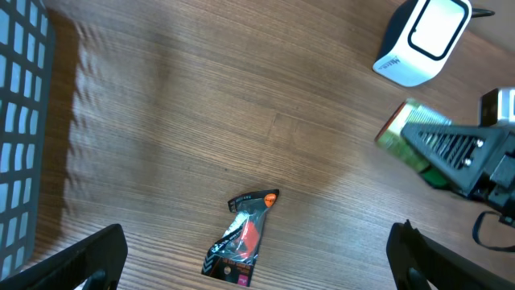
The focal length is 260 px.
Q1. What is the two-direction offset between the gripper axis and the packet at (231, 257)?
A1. Left 0.036 metres and down 0.220 metres.

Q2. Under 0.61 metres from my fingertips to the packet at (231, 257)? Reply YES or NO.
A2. YES.

